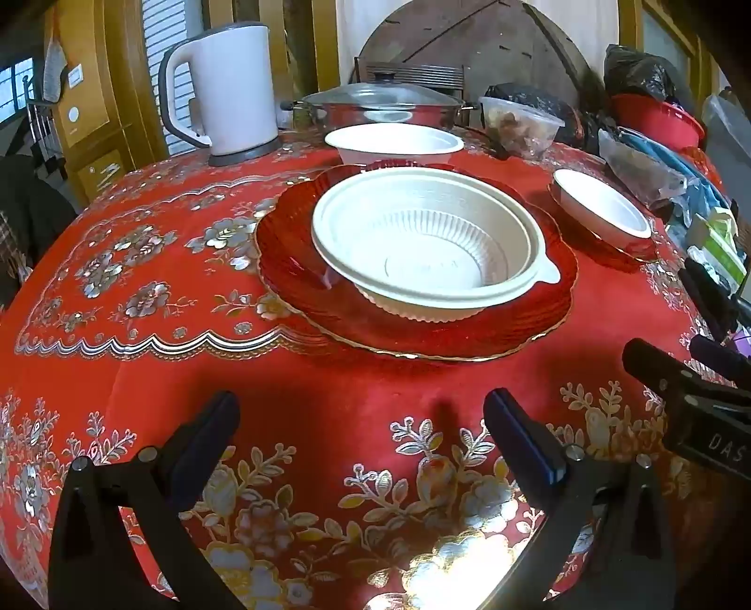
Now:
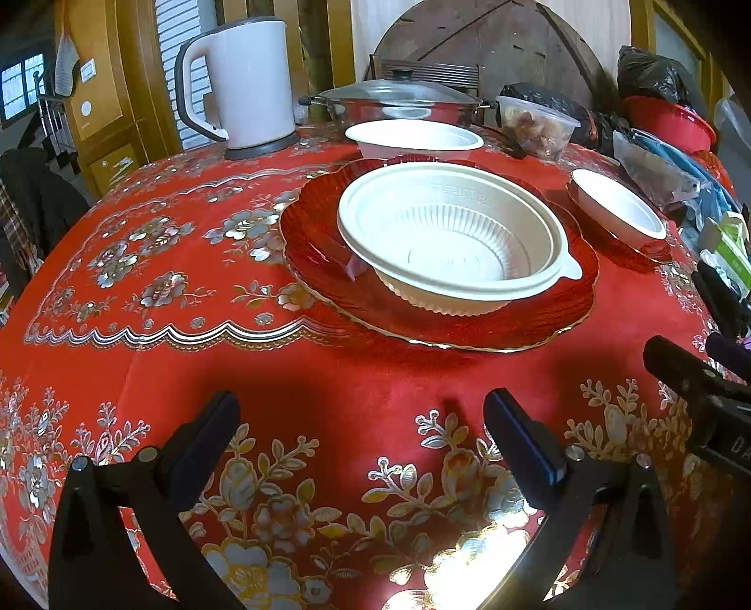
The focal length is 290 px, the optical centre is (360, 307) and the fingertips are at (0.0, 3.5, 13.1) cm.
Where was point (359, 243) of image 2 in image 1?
[332, 254]
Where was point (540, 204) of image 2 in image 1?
[518, 207]
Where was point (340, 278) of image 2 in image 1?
[316, 288]
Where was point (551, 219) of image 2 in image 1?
[529, 222]
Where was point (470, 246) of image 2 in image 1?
[448, 251]
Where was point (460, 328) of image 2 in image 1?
[435, 334]
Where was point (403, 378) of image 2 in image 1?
[378, 386]
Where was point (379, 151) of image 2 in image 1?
[357, 157]
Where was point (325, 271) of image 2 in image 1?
[301, 281]
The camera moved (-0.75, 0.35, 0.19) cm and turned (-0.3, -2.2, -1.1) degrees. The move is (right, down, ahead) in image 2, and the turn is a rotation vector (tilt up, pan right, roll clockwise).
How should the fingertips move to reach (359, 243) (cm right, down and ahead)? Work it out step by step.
Match in image 1: (332, 254)
Lens distortion: small
Corrected for the turn = (332, 254) rotated by (0.3, 2.2, 1.1) degrees = (344, 252)
Disparity in x = 344 - 359 = -15 px
Pixels from centre = 344 - 360 = -16 px
Depth = (focal length * move right - pixels from centre * move ahead) / disparity = (290 * (-0.75) - (-16) * 0.19) / (-15) = (-217.5 - (-3.04)) / (-15) = -214.46 / (-15) = 14.3 cm
Right of the camera = (x - centre x) * depth / focal length = (359 - 360) * 14.3 / 290 = 0.0 cm
Down from the camera = (y - centre y) * depth / focal length = (243 - 307) * 14.3 / 290 = -3.2 cm
From the fingertips = (right, down, depth) - fingertips = (0.0, -3.2, 14.3) - (0.0, 3.5, 13.1) = (0.0, -6.7, 1.2) cm
Between the fingers? no
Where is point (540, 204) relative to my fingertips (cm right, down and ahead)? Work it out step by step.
Match in image 1: (518, 207)
Lens distortion: too large to triangulate
Depth by eye: about 16.0 cm
Right of the camera: about 12.1 cm
Down from the camera: about -7.0 cm
From the fingertips = (right, down, depth) - fingertips = (12.1, -7.0, 16.0) - (0.0, 3.5, 13.1) = (12.1, -10.5, 2.9) cm
Between the fingers? no
